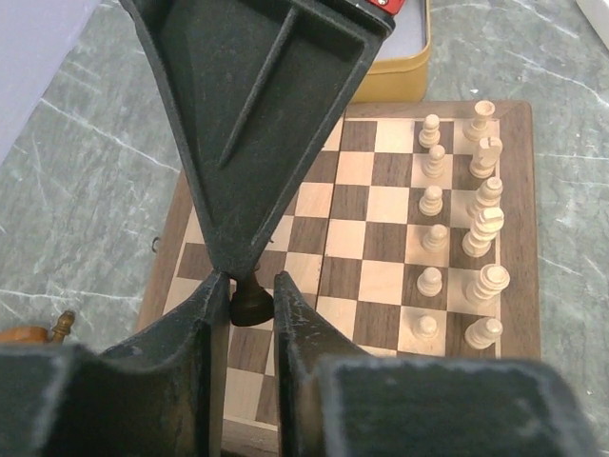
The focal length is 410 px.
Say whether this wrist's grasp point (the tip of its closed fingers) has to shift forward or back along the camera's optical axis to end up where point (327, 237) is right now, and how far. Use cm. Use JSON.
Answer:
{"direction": "forward", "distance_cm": 17.1}

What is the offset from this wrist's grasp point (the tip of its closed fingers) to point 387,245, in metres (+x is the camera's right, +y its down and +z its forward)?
(0.079, -0.006, 0.161)

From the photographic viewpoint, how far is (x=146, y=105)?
0.449m

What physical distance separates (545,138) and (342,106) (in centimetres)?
30.2

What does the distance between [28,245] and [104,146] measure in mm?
132

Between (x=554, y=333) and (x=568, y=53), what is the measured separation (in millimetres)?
245

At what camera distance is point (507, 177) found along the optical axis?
1.026 feet

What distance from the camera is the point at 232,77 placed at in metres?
0.115

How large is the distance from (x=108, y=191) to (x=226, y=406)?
25.5 centimetres

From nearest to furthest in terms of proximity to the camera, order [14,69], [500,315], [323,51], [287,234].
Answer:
[323,51] < [500,315] < [287,234] < [14,69]

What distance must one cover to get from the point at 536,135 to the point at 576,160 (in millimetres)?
35

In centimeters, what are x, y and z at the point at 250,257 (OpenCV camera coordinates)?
(-1.7, 0.9, 12.8)

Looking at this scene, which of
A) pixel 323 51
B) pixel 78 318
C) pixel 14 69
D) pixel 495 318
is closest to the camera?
pixel 323 51

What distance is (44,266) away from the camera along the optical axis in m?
0.390

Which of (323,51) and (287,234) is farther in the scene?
(287,234)

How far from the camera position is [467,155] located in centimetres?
32.5

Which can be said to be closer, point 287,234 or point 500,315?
point 500,315

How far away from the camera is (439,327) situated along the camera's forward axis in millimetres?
280

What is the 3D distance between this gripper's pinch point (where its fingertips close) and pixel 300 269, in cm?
16.7

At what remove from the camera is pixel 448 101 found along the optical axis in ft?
1.141

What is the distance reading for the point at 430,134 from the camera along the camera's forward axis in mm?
324

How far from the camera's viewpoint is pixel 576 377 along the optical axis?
27.8 cm

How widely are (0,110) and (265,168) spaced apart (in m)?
0.493

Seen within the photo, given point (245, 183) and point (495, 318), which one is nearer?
point (245, 183)

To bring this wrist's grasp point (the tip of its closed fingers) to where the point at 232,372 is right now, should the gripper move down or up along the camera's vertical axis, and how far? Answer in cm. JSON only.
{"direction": "down", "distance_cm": 8.6}

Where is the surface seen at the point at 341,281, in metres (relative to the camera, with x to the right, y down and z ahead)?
(0.026, 0.039, 0.304)

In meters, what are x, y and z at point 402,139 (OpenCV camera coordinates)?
(0.078, -0.072, 0.341)
